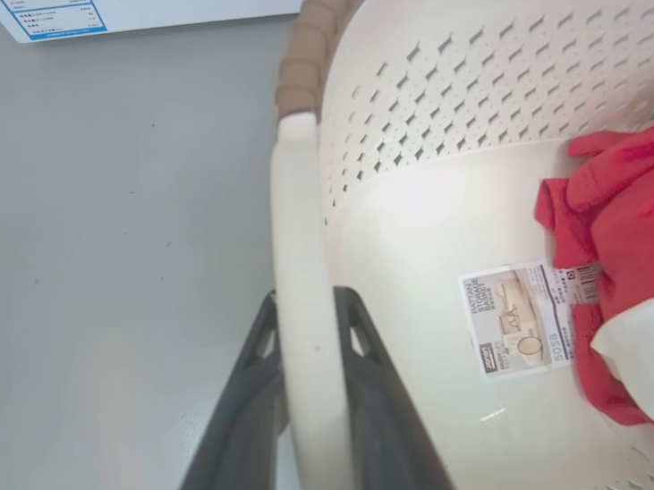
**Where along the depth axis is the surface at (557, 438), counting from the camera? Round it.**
22 cm.

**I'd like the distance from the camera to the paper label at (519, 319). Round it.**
24 cm.

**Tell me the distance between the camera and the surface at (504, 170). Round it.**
25 cm.

